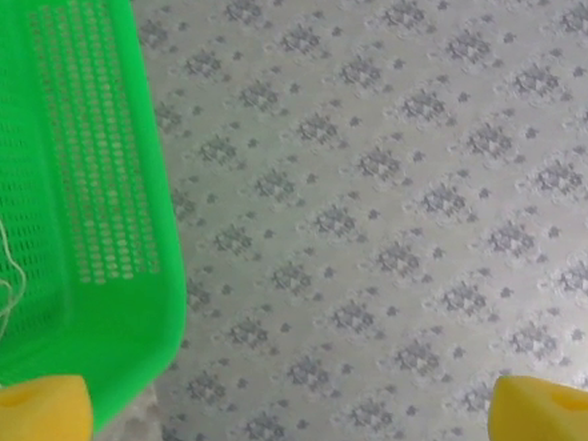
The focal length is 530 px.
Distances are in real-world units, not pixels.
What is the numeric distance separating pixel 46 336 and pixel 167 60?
0.409 m

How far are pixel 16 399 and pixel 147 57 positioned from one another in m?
0.667

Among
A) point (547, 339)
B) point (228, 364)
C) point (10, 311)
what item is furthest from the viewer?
point (228, 364)

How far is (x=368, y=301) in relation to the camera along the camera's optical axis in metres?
0.624

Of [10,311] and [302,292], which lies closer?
[10,311]

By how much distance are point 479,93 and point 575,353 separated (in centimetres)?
31.2

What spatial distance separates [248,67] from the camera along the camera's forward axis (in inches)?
25.99

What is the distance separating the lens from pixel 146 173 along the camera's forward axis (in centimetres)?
44.6

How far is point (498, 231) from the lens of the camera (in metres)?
0.605

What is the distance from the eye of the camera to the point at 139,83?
17.51 inches

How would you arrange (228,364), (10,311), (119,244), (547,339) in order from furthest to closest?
1. (228,364)
2. (547,339)
3. (119,244)
4. (10,311)

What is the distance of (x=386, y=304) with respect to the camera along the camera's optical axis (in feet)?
2.037

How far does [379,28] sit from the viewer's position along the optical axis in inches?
25.05

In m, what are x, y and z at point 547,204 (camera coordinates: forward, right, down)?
(0.598, 0.287, -0.018)

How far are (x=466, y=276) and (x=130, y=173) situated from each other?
15.37 inches

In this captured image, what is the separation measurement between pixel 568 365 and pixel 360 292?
24.1cm

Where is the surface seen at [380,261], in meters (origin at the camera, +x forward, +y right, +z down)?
(0.624, 0.102, 0.049)

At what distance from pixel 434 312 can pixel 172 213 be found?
1.084 ft

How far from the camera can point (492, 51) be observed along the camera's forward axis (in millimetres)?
614

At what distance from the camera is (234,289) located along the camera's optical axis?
0.649 m

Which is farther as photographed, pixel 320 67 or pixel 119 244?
pixel 320 67

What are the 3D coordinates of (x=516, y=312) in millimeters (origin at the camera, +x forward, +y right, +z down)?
(598, 252, 104)

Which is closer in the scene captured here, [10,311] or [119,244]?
[10,311]
